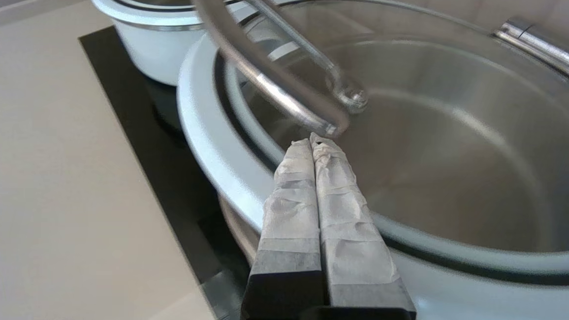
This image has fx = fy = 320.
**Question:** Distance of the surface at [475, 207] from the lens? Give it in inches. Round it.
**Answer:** 13in

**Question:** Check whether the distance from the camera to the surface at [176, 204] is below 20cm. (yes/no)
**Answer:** No

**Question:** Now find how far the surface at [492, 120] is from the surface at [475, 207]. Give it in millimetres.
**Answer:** 108mm

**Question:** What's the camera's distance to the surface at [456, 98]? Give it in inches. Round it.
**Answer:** 15in

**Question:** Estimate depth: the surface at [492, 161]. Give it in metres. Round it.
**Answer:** 0.35m

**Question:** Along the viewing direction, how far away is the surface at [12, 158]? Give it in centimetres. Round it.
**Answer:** 45cm

